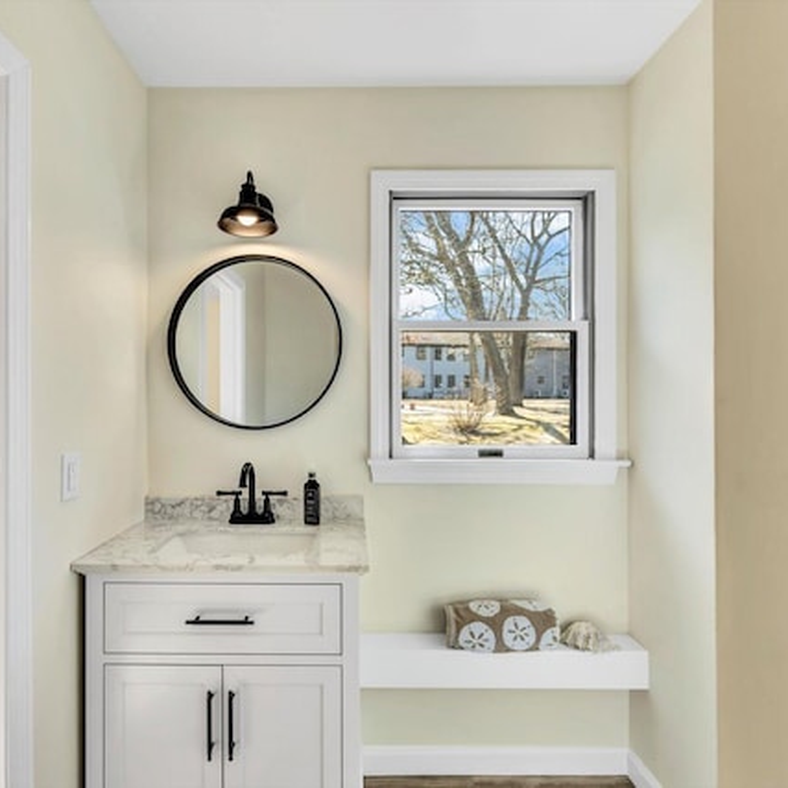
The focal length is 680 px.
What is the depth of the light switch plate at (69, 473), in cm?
181.4
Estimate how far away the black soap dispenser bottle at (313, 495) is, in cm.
242.6
